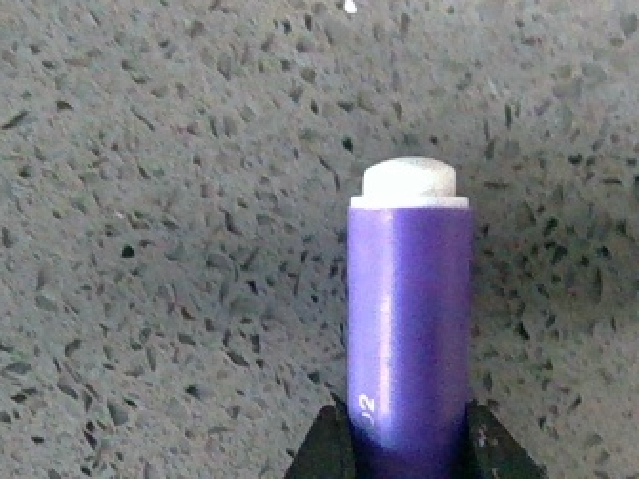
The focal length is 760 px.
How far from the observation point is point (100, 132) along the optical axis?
0.341ft

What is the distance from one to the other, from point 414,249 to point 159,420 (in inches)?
1.74

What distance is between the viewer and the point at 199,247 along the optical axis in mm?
104

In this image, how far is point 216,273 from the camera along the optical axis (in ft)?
0.34

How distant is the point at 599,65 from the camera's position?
0.332ft

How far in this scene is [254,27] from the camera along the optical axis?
0.10 m

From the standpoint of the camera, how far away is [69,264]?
10.5 cm

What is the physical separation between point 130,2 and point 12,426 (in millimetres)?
61

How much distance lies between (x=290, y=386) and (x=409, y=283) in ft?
0.08

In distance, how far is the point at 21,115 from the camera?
104mm

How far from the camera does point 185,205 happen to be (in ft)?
0.34

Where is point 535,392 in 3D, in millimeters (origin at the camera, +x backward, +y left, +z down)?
(-102, -29, 21)

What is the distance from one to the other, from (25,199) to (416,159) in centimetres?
5.3

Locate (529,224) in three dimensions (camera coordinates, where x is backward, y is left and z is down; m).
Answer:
(-0.102, -0.028, -0.002)

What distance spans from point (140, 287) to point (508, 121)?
2.15 inches

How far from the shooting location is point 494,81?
10.2 cm

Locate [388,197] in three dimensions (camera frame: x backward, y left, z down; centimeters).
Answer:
(-9.1, -0.8, -0.5)
